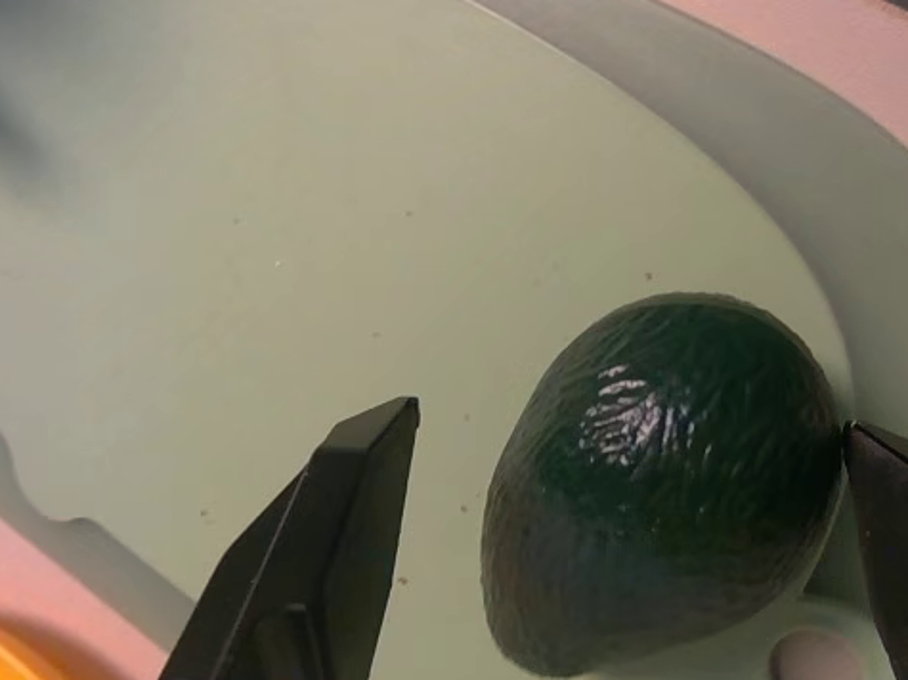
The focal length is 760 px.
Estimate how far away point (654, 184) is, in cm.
16.8
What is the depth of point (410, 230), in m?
0.190
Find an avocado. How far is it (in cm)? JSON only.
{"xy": [664, 493], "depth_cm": 10.3}
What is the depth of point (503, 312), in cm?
18.4
